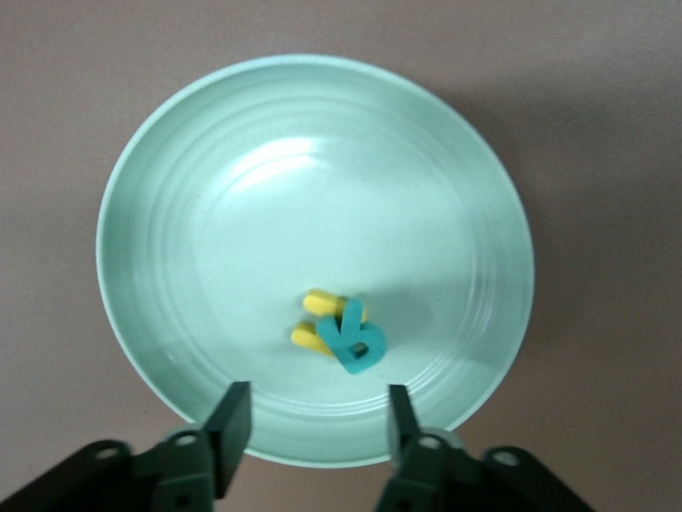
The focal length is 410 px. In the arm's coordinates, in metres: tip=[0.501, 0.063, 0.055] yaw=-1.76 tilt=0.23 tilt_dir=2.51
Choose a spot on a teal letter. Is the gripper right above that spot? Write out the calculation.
Teal letter: pixel (353, 339)
Where the gripper would land: (332, 357)
Error right in the picture ≈ 0.010 m
Error up in the picture ≈ 0.009 m
Picture right, in the arm's axes = (cos(yaw), sin(yaw)) = (cos(-1.76), sin(-1.76)) = (-0.188, -0.982)
Picture up, in the arm's axes = (-sin(yaw), cos(yaw)) = (0.982, -0.188)
Move = error right × picture right + error up × picture up = 0.010 × (-0.188, -0.982) + 0.009 × (0.982, -0.188) = (0.007, -0.012) m
Goal = tip + move = (0.501, 0.063) + (0.007, -0.012) = (0.508, 0.051) m
Length of the move = √(0.007² + (-0.012)²) = 0.014 m
Lined up (within 0.02 m)? 0.014 < 0.02, so yes
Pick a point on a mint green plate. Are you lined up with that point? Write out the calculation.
Mint green plate: pixel (160, 138)
Where the gripper would land: (332, 357)
Error right in the picture ≈ -0.071 m
Error up in the picture ≈ 0.108 m
Picture right, in the arm's axes = (cos(yaw), sin(yaw)) = (cos(-1.76), sin(-1.76)) = (-0.188, -0.982)
Picture up, in the arm's axes = (-sin(yaw), cos(yaw)) = (0.982, -0.188)
Move = error right × picture right + error up × picture up = -0.071 × (-0.188, -0.982) + 0.108 × (0.982, -0.188) = (0.119, 0.049) m
Goal = tip + move = (0.501, 0.063) + (0.119, 0.049) = (0.620, 0.112) m
Length of the move = √(0.119² + 0.049²) = 0.129 m
Lined up (within 0.02 m)? 0.129 ≥ 0.02, so no
